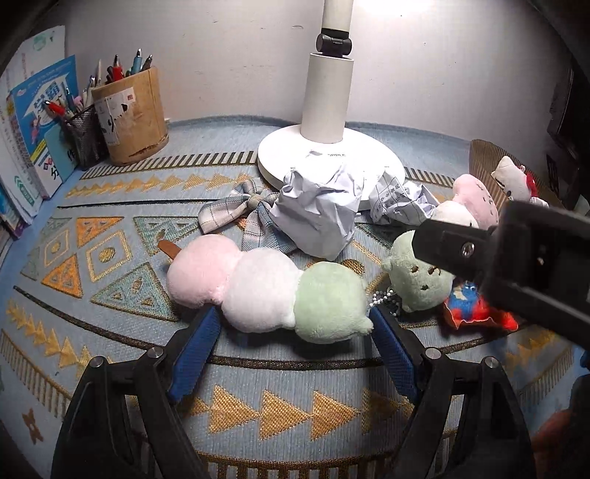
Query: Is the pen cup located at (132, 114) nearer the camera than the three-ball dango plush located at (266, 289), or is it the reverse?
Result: three-ball dango plush
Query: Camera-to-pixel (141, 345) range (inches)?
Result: 4.3
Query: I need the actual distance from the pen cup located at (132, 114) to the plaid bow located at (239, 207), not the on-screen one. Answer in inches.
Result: 7.9
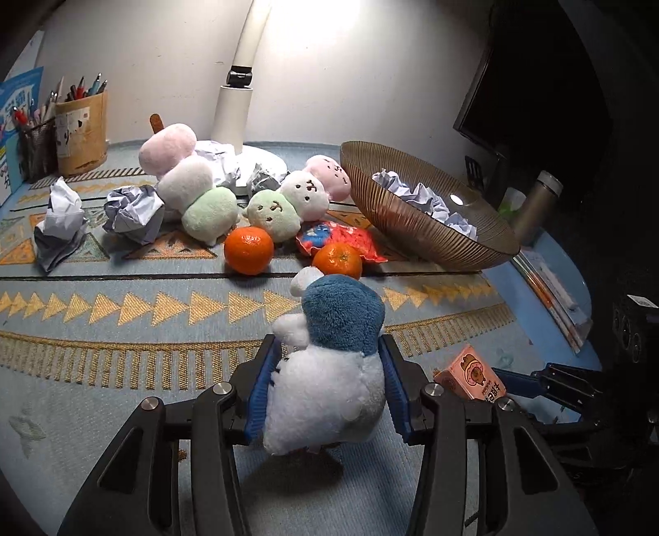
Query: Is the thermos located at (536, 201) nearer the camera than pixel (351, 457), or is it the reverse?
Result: pixel (351, 457)
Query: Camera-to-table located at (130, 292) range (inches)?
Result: 5.6
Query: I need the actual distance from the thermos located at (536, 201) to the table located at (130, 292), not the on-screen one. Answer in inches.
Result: 27.5
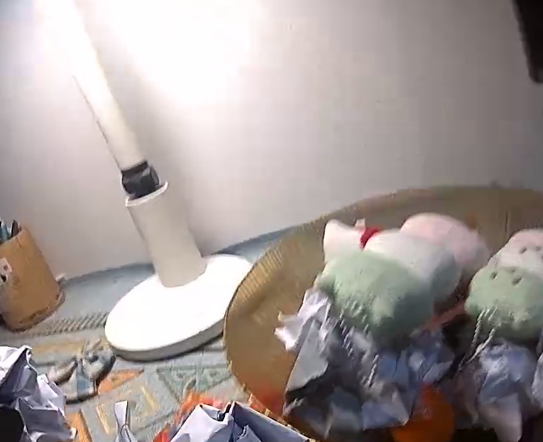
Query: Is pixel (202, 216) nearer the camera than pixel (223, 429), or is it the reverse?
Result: pixel (223, 429)
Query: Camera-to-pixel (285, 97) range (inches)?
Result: 16.6
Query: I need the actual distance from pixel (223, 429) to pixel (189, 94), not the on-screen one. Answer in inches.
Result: 15.3
